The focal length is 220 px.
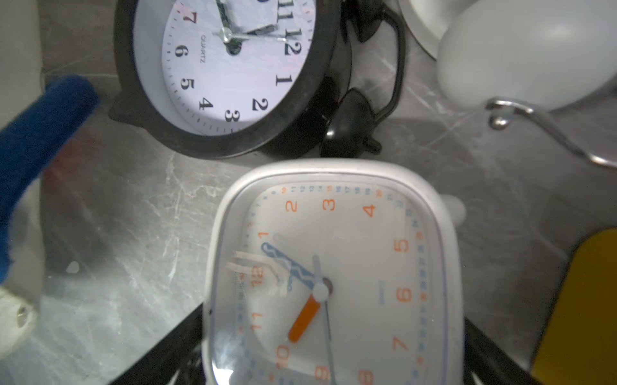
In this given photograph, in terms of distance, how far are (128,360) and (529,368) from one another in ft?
0.790

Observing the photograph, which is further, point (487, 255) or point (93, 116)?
point (93, 116)

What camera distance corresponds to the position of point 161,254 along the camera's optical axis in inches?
5.70

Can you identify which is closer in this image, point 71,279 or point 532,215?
point 532,215

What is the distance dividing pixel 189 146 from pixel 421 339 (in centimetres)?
10.7

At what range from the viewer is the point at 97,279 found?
0.157 m

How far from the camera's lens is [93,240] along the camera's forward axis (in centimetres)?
15.7

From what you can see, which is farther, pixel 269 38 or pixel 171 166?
pixel 171 166

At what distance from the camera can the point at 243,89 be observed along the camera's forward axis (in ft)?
0.319

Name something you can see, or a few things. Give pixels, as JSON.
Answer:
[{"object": "canvas bag", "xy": [40, 133]}, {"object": "square white clock", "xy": [330, 283]}]

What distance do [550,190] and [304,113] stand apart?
11.5 cm

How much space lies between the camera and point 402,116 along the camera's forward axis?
11.0 cm

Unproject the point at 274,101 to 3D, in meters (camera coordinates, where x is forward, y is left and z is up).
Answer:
(0.094, 0.019, 0.035)

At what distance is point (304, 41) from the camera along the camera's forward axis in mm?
92

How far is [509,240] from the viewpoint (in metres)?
0.102

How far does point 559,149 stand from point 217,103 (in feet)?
0.514

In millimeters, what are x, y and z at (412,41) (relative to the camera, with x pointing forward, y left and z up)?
(109, -48, 69)

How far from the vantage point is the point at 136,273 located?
15.0 cm
